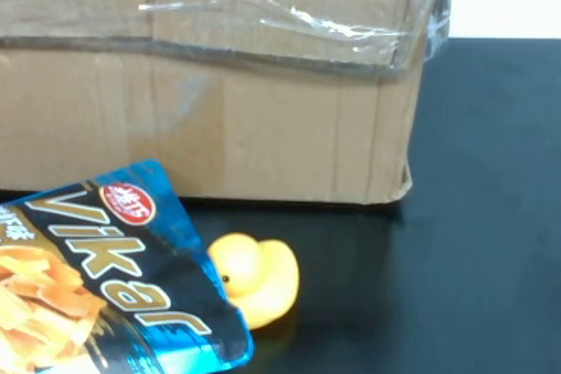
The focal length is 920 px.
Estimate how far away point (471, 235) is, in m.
0.513
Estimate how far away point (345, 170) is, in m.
0.503
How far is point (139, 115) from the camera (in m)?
0.476
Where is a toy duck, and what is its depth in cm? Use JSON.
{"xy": [258, 272], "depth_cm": 43.6}
